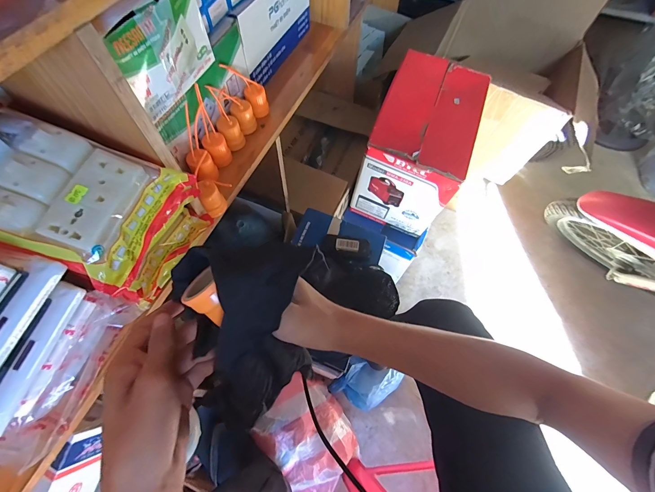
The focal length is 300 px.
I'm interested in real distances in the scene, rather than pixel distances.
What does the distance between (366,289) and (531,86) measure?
1.01m

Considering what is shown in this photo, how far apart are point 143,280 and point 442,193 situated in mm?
609

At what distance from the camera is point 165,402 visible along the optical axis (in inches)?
8.95

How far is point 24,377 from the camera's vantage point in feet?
0.93

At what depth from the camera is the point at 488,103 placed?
894mm

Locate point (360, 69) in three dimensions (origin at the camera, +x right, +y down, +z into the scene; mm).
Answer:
(124, -652, 1109)

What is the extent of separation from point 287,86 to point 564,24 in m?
0.98

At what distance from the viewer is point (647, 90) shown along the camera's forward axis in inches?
50.46

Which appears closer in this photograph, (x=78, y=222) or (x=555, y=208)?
(x=78, y=222)

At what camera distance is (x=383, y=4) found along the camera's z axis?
119.2cm

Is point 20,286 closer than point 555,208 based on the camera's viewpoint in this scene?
Yes

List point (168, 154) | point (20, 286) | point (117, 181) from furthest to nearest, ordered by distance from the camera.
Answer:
point (168, 154) > point (117, 181) > point (20, 286)

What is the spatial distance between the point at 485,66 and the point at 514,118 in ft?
1.16

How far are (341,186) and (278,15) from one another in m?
0.41

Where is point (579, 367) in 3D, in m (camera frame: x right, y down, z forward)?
(0.881, 0.424, 1.046)

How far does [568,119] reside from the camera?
2.593ft

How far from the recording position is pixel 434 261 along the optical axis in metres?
1.19

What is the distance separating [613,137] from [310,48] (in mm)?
1689

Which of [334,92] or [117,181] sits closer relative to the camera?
[117,181]

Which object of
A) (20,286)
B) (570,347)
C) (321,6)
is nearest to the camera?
(20,286)

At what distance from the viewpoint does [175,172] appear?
0.34m

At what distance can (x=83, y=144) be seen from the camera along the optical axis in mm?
319

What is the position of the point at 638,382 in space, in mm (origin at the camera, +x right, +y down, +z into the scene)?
(1080, 472, 1041)
